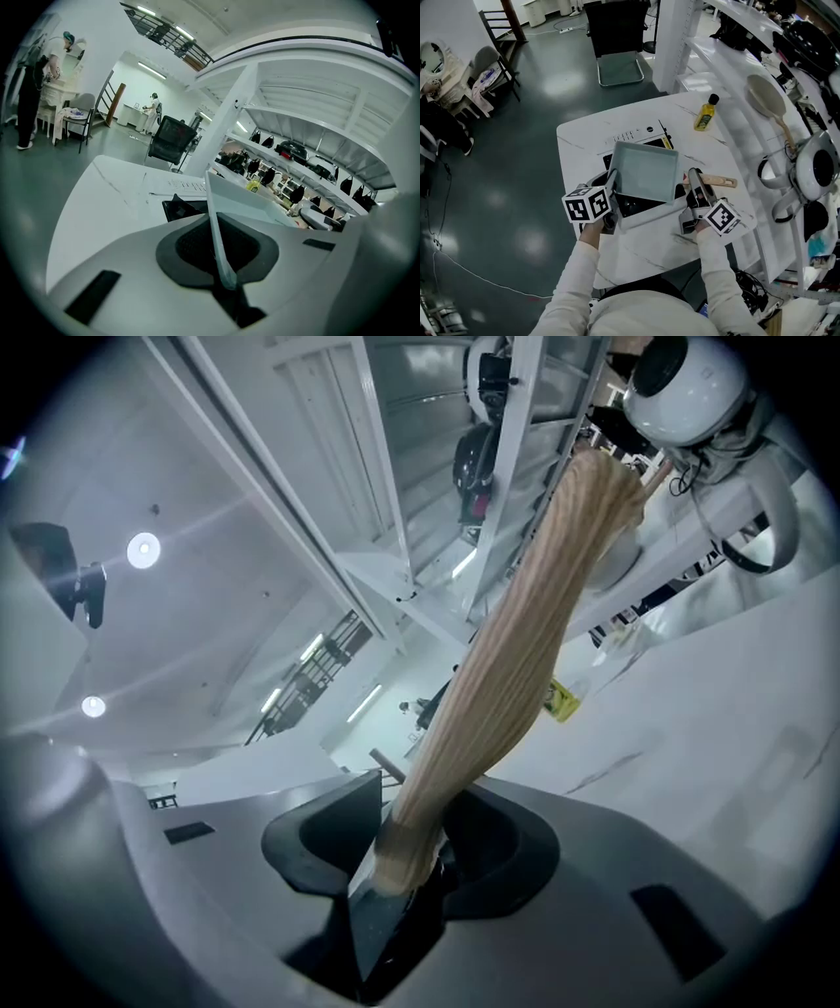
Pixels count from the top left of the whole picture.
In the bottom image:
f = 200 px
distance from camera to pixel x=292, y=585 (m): 4.4
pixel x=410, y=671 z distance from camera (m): 4.9
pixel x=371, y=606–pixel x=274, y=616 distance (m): 3.9
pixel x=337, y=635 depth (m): 4.4
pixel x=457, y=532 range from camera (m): 1.3
